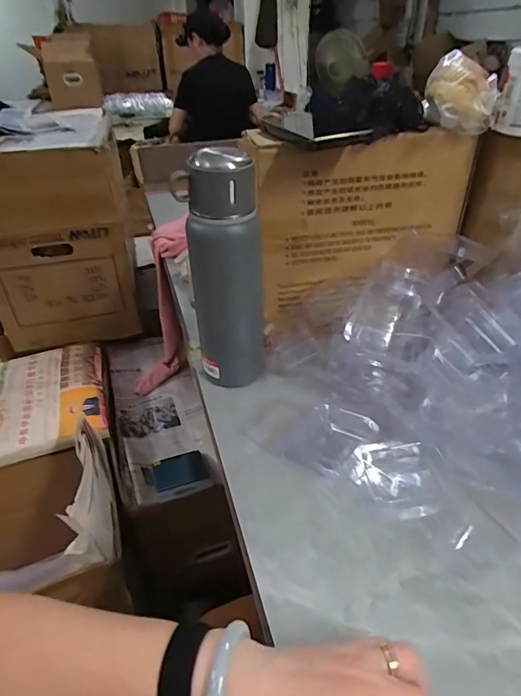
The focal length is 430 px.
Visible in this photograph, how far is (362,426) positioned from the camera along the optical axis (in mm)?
485

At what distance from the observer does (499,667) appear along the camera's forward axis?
0.306 m

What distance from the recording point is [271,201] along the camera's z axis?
0.525 m

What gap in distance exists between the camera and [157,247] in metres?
0.978

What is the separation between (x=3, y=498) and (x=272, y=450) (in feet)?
2.500

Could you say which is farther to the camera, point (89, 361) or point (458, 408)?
point (89, 361)

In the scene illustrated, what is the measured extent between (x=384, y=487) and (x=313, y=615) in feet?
0.467

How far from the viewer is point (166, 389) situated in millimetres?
1107

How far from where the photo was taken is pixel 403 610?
13.35 inches

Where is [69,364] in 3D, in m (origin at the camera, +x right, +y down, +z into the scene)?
(-0.475, 0.040, 1.066)

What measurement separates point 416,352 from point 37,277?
920 mm

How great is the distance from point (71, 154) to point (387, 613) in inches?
38.07

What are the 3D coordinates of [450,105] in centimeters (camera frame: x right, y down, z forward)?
(20.8, -26.5, 47.0)

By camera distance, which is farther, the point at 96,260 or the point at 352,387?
the point at 96,260

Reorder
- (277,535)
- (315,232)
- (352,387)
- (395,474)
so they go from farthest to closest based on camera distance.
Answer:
(315,232)
(352,387)
(395,474)
(277,535)

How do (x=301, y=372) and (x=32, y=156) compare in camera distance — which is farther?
(x=32, y=156)

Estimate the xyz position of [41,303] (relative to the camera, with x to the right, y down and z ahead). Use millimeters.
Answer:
(-551, -111, 1083)

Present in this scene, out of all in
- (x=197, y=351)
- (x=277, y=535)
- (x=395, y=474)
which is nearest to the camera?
(x=277, y=535)

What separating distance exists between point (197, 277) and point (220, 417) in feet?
0.546

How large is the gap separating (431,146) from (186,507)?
0.815 m

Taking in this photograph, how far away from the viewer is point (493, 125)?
1.648 feet

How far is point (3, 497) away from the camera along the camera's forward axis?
93.2cm

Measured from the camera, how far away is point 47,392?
3.295 feet
